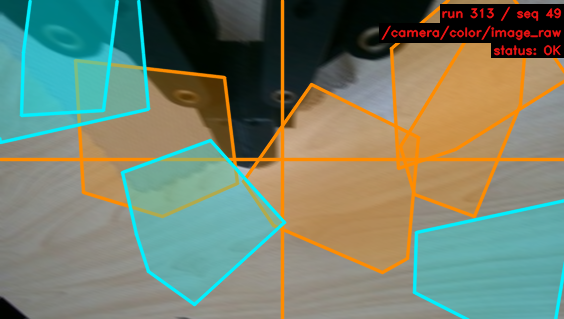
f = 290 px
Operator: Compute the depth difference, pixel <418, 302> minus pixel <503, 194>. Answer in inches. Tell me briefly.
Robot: It's 2.1in deeper.
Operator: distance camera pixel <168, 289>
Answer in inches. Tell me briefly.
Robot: I'd say 10.7in.
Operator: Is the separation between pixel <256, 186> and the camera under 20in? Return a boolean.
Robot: true
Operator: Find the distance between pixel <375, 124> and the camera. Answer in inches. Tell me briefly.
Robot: Close to 6.0in.
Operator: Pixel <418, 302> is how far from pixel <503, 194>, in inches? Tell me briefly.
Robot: 4.0in
